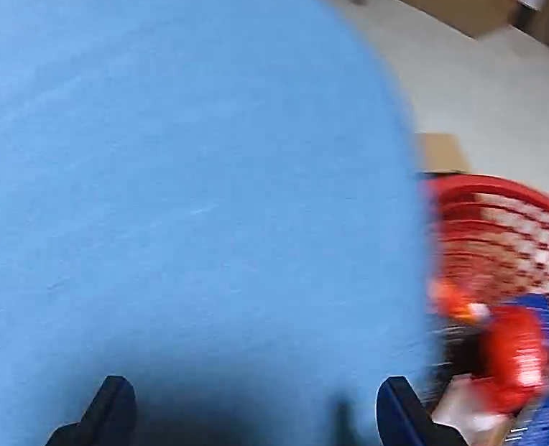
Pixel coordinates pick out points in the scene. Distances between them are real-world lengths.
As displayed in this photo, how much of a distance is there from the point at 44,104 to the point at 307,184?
0.580 feet

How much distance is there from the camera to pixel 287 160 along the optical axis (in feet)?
0.729

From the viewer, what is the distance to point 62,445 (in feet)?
0.243

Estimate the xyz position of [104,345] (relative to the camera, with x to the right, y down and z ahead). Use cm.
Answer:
(-6.6, 4.7, 15.8)

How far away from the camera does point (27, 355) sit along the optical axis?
152 mm

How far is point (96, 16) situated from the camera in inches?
12.95

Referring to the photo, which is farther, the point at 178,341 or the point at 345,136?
the point at 345,136

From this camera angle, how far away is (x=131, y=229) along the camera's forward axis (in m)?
0.192

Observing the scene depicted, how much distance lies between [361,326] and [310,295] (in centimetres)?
2.4

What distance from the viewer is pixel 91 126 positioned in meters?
0.236

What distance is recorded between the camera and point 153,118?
24.0 centimetres

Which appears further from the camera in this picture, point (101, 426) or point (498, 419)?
point (498, 419)

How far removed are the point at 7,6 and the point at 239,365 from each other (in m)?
0.445

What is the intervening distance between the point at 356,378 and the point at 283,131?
0.136 metres

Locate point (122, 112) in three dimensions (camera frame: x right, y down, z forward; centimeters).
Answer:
(-8.8, -6.6, 24.3)

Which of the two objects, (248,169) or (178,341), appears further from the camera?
(248,169)

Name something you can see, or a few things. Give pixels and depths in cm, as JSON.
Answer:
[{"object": "blue-covered table", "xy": [37, 207], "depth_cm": 19.8}]

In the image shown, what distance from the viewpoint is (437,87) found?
4.485ft
